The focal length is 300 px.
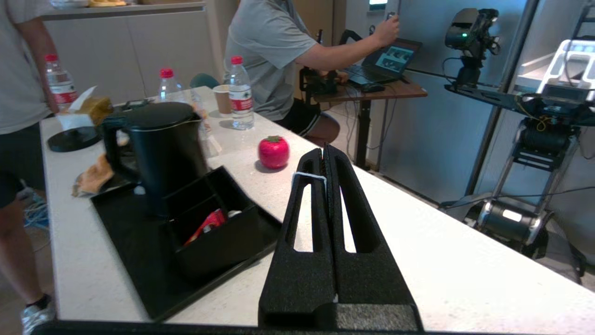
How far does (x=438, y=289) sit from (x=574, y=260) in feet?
3.872

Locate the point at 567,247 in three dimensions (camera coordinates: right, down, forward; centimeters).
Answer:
(109.9, 32.1, 120.4)

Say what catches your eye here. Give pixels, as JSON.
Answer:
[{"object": "white string", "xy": [308, 175]}]

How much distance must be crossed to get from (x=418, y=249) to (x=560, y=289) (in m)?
0.189

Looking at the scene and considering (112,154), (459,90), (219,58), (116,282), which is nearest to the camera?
(116,282)

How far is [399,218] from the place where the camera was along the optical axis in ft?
1.811

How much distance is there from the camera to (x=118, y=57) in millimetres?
1848

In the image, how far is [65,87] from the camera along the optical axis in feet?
3.188

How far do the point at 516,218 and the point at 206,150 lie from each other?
3.558 ft

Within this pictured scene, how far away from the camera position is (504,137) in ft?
4.598

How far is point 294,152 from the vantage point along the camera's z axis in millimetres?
780

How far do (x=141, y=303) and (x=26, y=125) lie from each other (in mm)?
953

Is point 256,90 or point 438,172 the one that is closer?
point 256,90

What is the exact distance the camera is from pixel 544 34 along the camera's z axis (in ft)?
4.156

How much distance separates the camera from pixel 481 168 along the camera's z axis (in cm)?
153.0

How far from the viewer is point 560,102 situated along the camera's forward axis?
0.921 metres

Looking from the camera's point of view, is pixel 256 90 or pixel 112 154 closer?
pixel 112 154

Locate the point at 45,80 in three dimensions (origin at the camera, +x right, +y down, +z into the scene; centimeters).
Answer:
(-87.8, -30.8, 102.5)
